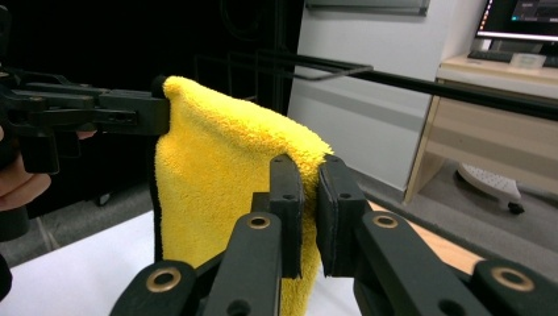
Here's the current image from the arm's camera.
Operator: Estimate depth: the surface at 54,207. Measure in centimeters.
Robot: 129.5cm or so.
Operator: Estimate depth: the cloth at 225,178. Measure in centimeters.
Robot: 16.0cm or so.
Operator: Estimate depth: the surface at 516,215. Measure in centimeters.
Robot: 147.5cm or so.
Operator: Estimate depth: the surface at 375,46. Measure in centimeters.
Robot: 135.4cm or so.
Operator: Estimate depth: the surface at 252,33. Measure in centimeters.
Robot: 148.3cm or so.
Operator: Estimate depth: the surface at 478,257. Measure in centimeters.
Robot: 44.1cm or so.
